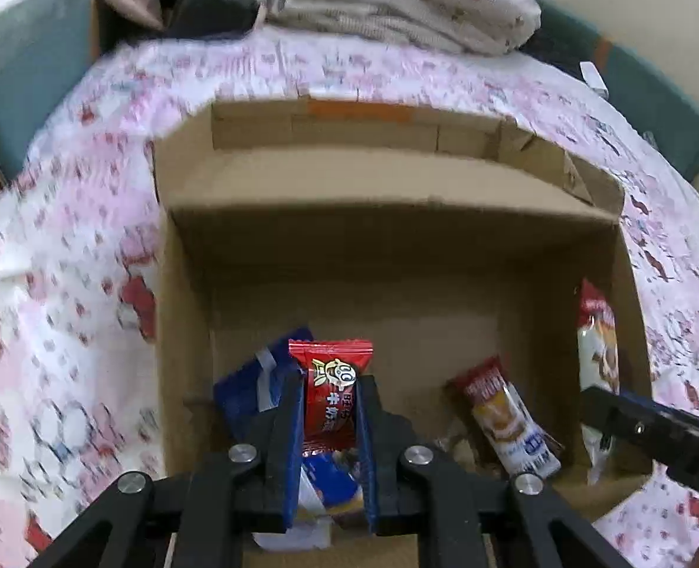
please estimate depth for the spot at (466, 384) Estimated at 23.5 centimetres.
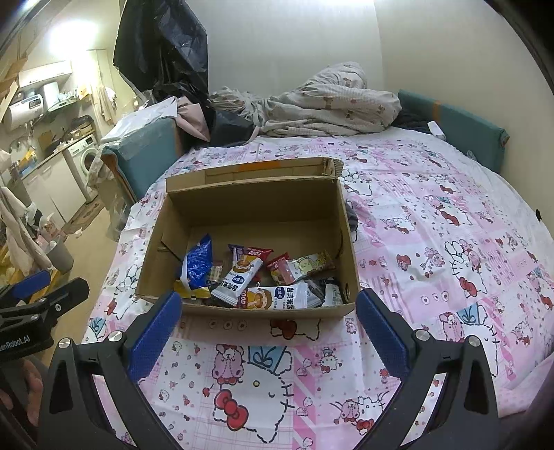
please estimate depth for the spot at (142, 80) Estimated at 91.8 centimetres.
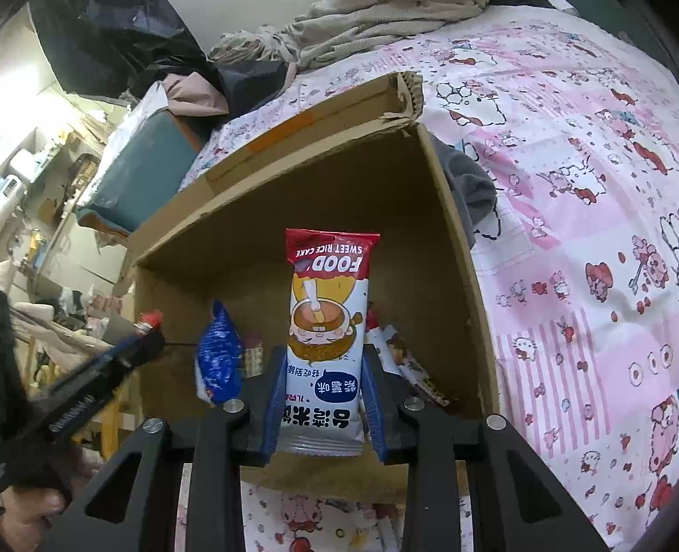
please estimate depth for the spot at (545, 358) Estimated at 15.4 centimetres.
